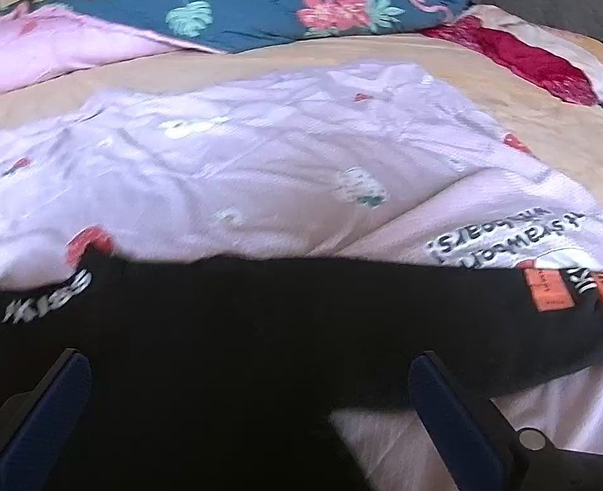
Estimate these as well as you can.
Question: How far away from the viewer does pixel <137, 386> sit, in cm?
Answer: The depth of pixel <137, 386> is 24 centimeters.

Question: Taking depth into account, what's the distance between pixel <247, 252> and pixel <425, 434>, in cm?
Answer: The actual distance between pixel <247, 252> and pixel <425, 434> is close to 22 centimeters.

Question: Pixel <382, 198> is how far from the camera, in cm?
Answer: In camera coordinates, pixel <382, 198> has a depth of 41 centimeters.

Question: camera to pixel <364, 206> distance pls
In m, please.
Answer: The depth of pixel <364, 206> is 0.40 meters.

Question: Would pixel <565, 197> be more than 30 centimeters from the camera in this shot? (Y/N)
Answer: Y.

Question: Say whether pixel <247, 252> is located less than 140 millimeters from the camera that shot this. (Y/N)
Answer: N.

